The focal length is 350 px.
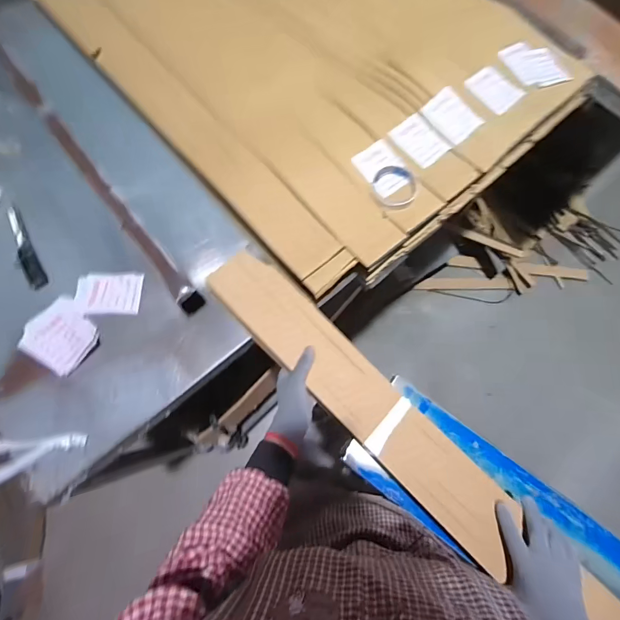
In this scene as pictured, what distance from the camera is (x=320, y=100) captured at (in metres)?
0.69

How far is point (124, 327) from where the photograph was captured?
0.64 metres

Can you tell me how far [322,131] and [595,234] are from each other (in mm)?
1514

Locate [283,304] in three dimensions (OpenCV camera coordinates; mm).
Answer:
(-45, -9, 605)

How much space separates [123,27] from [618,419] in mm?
2242

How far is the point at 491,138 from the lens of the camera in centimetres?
69.6

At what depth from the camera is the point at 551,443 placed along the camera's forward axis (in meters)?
1.57

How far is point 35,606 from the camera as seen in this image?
114.7 centimetres

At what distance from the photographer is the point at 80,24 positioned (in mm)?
763

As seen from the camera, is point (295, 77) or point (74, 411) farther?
point (295, 77)

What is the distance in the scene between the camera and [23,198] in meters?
0.72

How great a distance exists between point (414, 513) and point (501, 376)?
126.5cm

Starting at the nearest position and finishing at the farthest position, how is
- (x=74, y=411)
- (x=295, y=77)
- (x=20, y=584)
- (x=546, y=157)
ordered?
(x=74, y=411)
(x=295, y=77)
(x=20, y=584)
(x=546, y=157)

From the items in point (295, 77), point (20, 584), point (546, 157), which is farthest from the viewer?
point (546, 157)

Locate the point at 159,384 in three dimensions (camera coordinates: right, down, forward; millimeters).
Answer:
(-261, 129, 616)

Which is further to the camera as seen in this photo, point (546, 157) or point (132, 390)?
point (546, 157)

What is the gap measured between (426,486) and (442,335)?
1152mm

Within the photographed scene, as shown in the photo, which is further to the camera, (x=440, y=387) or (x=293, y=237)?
(x=440, y=387)

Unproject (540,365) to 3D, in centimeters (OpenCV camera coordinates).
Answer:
(105.7, 25.4, 161.2)

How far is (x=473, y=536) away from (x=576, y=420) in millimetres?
1445

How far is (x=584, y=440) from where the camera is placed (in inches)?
61.37

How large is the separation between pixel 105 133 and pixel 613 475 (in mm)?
2191

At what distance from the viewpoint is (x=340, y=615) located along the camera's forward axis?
245 mm
